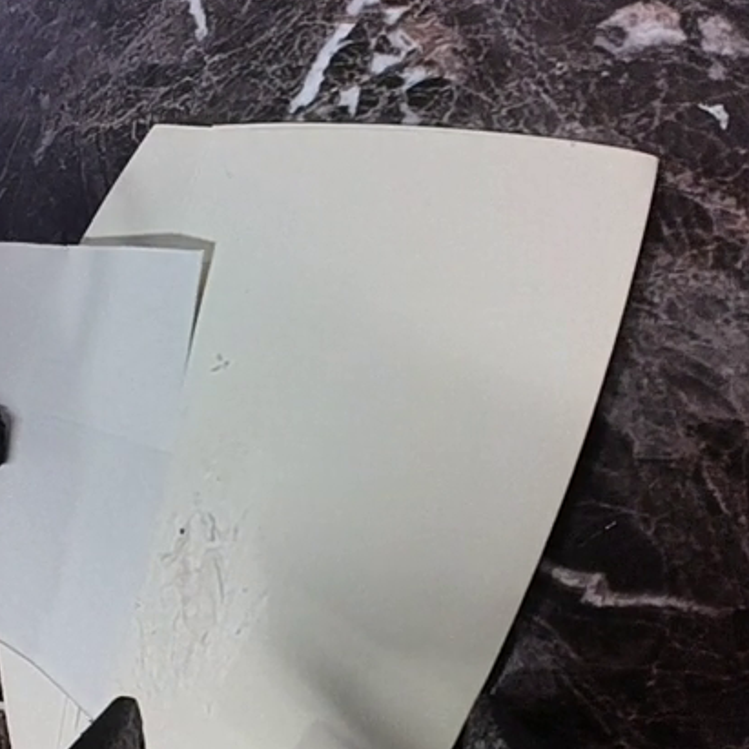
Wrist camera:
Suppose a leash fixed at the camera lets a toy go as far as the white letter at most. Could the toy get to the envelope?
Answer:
yes
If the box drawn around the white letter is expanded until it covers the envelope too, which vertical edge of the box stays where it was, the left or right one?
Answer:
left
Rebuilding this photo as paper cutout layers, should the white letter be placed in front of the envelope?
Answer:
no
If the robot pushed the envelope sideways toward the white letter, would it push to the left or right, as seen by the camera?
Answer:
left
